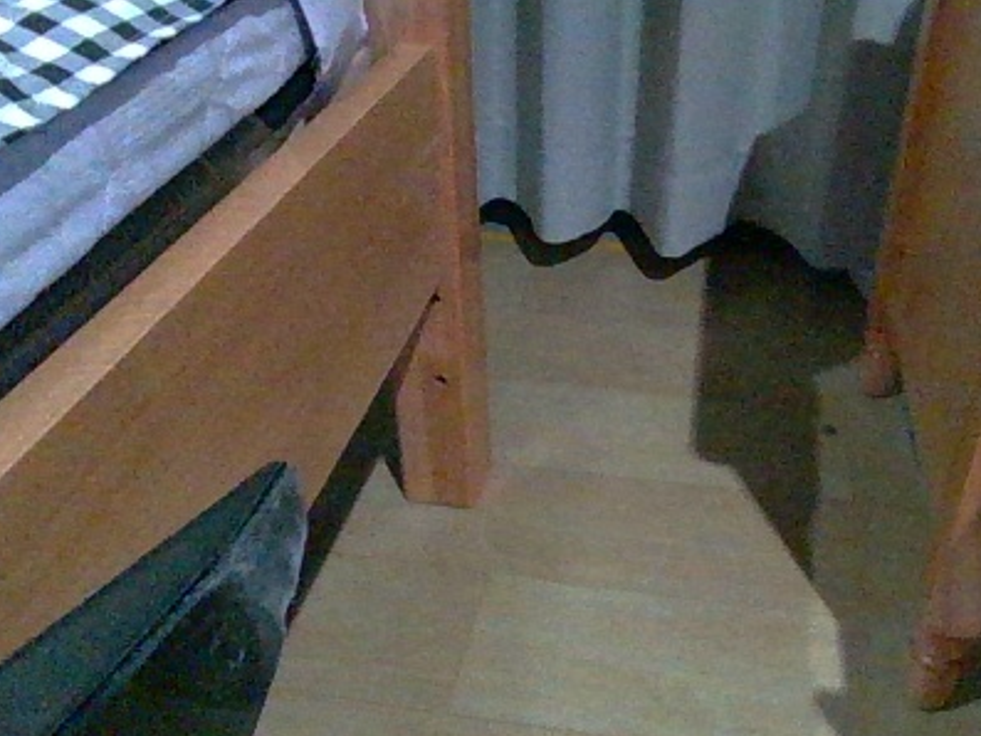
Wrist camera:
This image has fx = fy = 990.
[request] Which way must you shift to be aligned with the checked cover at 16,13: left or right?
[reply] Left, I think.
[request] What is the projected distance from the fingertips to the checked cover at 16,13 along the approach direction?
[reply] The checked cover at 16,13 is 24.3 cm ahead.
